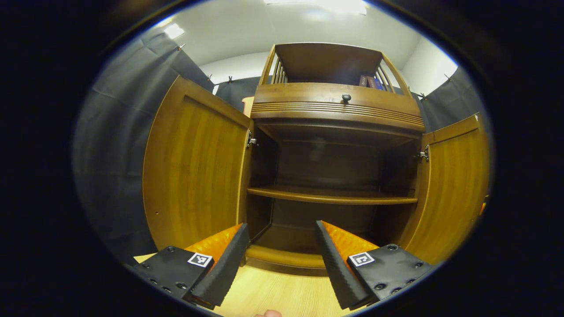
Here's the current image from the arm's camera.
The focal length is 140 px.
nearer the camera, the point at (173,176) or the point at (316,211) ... point at (173,176)
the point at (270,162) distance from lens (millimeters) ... 637
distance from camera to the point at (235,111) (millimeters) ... 327
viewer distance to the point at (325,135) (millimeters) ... 524
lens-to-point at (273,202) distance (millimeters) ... 722
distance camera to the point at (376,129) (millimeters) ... 326
